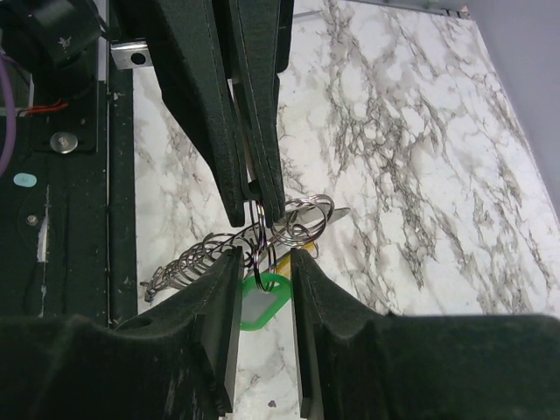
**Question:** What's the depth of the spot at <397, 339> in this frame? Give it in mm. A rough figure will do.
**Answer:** Approximately 31 millimetres.

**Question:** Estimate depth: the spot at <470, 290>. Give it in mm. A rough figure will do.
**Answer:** Approximately 515 millimetres.

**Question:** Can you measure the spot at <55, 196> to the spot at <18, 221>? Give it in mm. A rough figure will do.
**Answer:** Approximately 45 millimetres.

